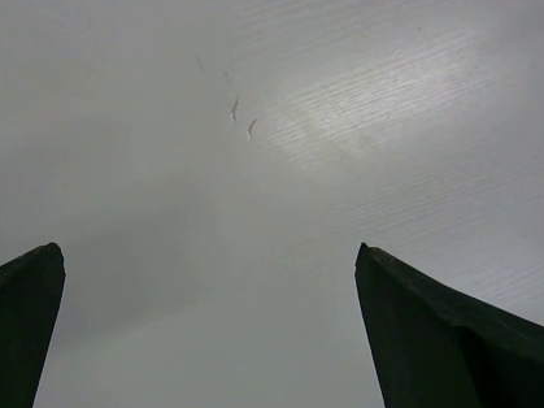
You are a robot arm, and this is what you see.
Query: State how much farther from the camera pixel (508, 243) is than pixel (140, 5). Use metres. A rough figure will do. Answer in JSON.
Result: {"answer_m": 0.06}
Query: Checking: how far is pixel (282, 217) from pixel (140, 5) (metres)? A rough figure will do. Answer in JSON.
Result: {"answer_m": 0.17}
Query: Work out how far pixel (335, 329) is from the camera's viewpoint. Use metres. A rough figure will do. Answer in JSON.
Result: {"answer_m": 0.38}
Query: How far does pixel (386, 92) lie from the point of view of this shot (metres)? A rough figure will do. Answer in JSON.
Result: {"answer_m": 0.36}
